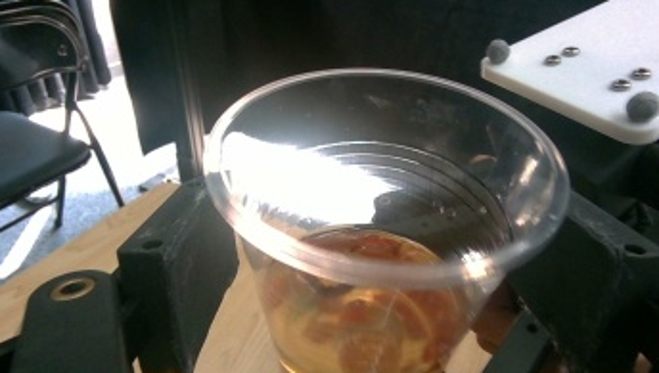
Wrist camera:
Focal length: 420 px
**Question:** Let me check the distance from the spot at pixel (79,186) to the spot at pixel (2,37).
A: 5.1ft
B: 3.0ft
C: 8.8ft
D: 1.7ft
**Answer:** B

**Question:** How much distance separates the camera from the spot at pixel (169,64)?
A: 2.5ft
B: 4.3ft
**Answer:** B

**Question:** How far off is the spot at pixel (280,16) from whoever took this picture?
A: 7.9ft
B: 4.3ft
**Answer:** B

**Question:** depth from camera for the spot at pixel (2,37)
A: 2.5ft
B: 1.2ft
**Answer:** A

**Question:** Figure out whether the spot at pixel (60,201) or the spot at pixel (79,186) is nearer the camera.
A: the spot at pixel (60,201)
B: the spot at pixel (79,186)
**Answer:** A

